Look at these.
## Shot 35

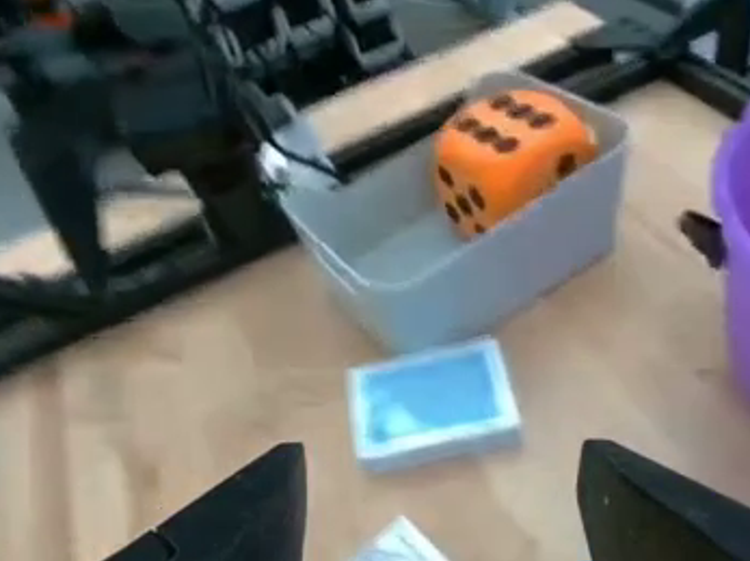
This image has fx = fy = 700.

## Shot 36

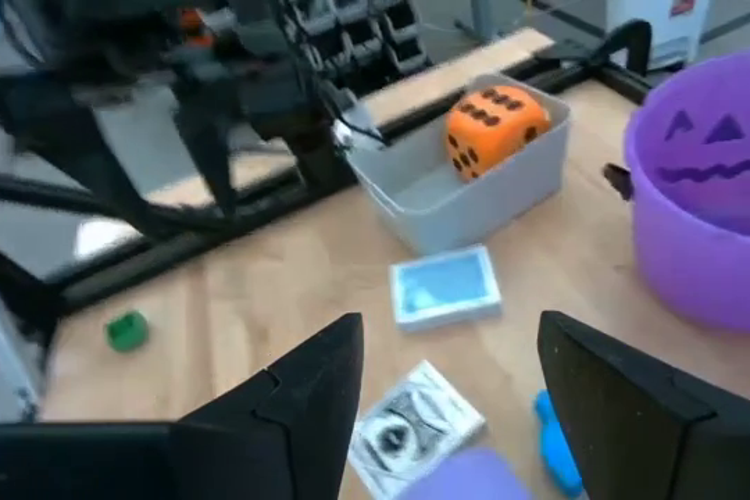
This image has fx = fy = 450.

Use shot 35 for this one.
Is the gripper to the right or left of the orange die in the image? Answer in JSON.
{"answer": "left"}
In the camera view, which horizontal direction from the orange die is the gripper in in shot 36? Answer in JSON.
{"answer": "left"}
